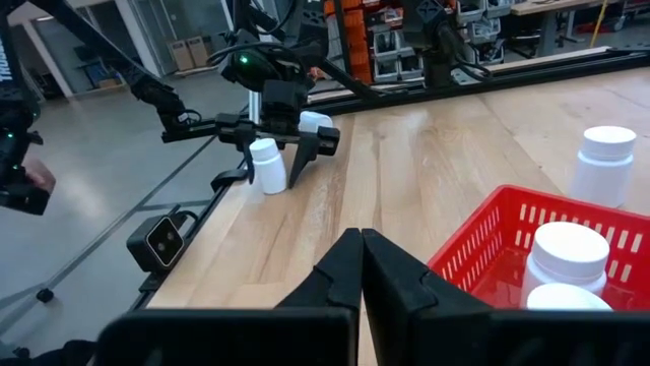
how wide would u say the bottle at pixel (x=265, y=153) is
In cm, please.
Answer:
Somewhere near 3.8 cm.
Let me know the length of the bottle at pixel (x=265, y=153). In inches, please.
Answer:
around 3.1 in
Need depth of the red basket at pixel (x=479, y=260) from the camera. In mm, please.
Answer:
About 260 mm from the camera.
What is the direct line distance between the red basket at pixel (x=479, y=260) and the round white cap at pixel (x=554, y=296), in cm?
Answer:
It comes to 9.8 cm.
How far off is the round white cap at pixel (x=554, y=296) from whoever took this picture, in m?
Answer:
The depth is 0.162 m.
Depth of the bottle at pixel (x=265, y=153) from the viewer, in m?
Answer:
Depth: 0.449 m.
